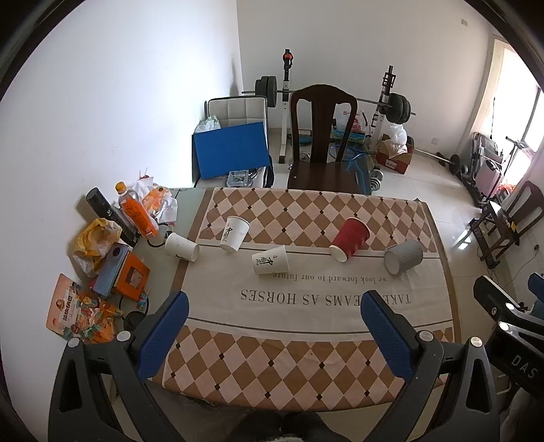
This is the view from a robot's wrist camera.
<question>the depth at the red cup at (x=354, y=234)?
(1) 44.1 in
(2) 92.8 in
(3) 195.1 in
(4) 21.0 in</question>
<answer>(4) 21.0 in</answer>
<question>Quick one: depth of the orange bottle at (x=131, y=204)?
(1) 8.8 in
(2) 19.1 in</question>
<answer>(2) 19.1 in</answer>
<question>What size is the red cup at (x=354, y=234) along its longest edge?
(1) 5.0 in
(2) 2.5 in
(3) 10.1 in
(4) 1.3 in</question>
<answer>(1) 5.0 in</answer>
